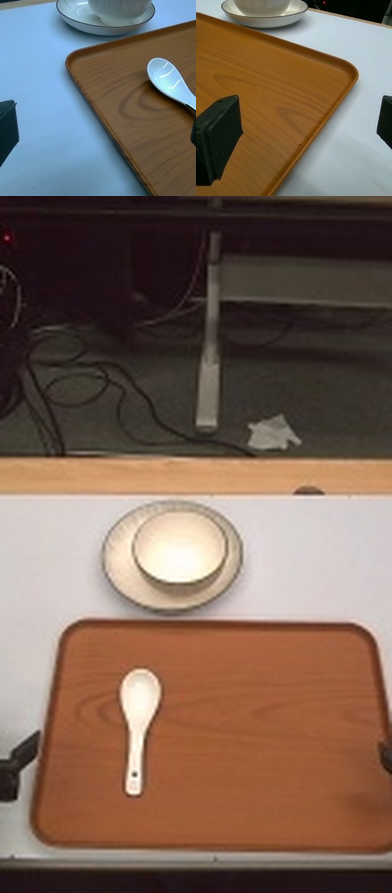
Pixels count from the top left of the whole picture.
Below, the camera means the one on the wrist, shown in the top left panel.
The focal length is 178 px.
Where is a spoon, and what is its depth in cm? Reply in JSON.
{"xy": [172, 82], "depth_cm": 22.1}
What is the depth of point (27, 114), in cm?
19.7
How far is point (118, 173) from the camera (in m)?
0.158
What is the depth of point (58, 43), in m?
0.293
